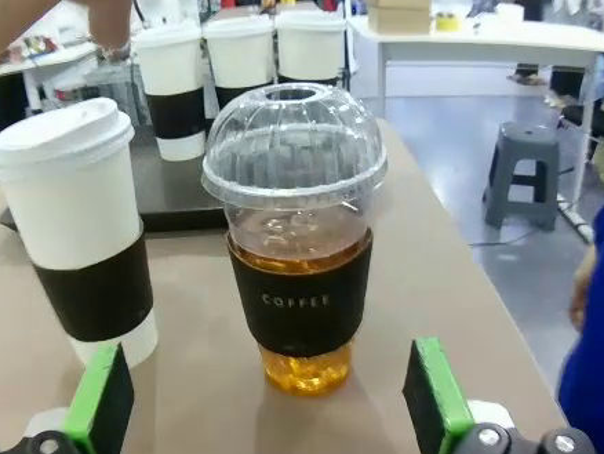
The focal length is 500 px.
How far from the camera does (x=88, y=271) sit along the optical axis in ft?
0.89

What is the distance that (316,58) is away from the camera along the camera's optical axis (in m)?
0.57

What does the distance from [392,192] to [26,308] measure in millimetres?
382

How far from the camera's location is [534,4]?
400.4 cm

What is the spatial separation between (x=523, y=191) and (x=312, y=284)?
7.623ft

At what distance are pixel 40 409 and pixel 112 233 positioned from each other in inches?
5.21

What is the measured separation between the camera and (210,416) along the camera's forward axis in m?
0.28

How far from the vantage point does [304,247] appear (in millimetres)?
232

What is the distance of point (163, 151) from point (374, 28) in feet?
3.94

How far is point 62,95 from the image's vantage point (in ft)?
7.73

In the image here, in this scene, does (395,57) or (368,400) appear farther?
(395,57)

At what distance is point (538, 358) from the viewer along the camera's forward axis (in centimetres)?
142.8

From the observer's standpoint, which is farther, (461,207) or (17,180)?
(461,207)

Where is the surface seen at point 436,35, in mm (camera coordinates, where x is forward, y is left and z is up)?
(1561, -458, 639)

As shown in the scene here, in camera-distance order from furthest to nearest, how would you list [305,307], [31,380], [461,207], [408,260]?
[461,207] → [408,260] → [31,380] → [305,307]

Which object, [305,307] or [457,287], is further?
[457,287]

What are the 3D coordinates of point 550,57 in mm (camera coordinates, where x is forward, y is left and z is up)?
(1648, -941, 624)

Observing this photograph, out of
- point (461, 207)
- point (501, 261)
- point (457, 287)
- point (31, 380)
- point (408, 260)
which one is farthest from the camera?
point (461, 207)

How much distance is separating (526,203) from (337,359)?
204.8 cm

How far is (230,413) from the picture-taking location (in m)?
0.29

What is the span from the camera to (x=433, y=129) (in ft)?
10.79

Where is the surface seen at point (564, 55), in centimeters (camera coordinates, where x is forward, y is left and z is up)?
(165.5, -101.0, 63.9)

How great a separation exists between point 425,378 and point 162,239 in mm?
390
